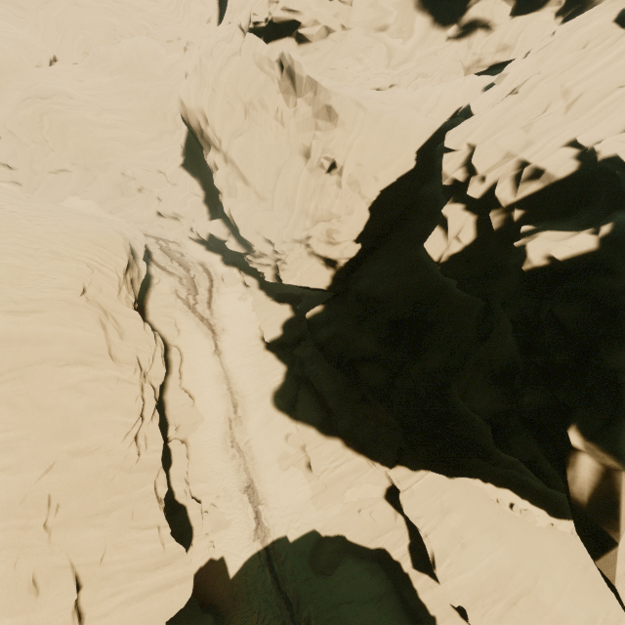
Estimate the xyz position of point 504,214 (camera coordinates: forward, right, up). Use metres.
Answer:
(10.61, 6.51, 3.33)

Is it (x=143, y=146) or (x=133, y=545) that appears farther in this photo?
(x=143, y=146)

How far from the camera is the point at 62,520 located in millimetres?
11844

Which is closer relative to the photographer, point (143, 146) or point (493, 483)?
point (493, 483)

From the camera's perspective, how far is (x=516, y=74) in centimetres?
1448

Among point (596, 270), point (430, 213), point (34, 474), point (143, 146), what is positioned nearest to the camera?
point (596, 270)

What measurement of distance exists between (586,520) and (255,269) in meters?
27.6

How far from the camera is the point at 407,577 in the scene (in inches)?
722

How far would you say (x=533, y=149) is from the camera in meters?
10.8

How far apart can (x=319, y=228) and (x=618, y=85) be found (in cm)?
1477

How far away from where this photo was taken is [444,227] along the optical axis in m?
12.6

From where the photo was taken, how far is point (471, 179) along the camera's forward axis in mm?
12273

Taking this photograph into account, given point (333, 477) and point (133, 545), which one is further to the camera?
point (333, 477)

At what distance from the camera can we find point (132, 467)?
14.4m

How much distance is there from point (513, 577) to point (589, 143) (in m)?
21.2

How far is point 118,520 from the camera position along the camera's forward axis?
43.1 ft

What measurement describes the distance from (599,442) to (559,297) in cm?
307

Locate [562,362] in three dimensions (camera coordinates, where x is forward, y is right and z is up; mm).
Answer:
(6906, 5536, -1111)

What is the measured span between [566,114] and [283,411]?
22.4m

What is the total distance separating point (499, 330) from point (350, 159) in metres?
13.4

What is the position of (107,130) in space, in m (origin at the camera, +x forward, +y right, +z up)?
(32.28, -21.13, 18.81)

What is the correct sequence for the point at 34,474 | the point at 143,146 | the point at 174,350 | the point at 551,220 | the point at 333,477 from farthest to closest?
the point at 143,146 > the point at 174,350 > the point at 333,477 > the point at 34,474 > the point at 551,220

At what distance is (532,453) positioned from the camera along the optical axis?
812 centimetres
